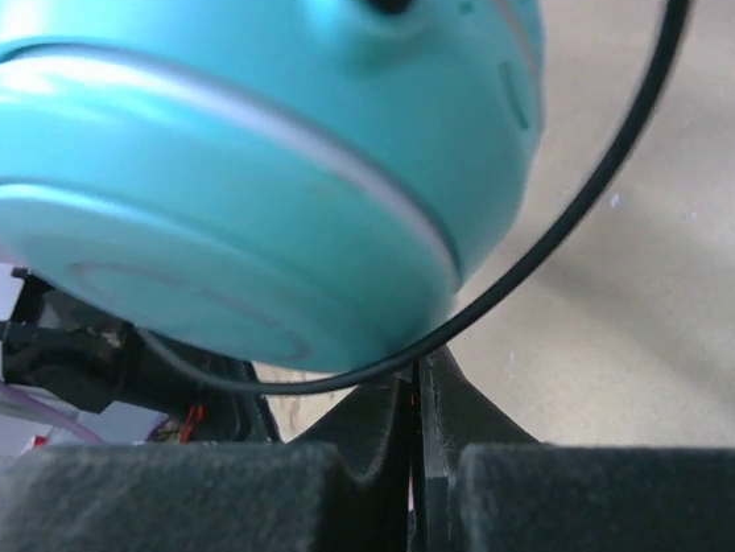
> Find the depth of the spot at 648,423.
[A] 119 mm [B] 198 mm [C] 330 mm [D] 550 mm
B
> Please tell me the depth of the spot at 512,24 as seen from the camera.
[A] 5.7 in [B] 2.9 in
B
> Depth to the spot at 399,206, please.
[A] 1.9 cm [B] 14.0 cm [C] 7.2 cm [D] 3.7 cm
C
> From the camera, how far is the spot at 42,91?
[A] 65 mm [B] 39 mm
A
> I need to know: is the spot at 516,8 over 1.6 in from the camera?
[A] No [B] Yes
B
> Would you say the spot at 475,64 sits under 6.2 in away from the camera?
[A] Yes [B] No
A
